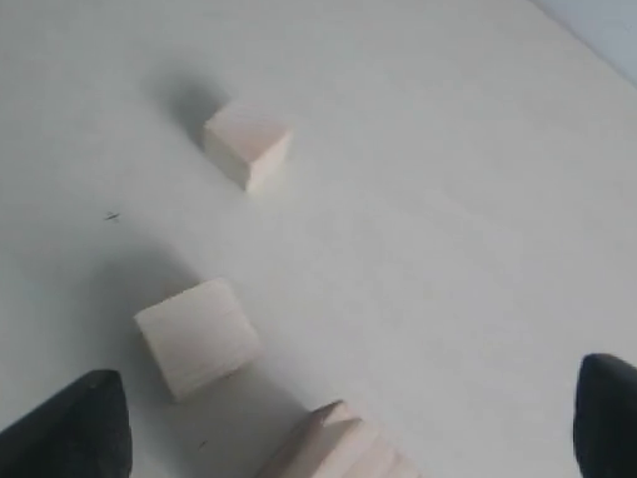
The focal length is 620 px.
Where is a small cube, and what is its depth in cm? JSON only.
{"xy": [199, 334], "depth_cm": 32.0}
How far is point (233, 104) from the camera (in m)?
0.383
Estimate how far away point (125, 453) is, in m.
0.118
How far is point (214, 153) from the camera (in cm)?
39.8
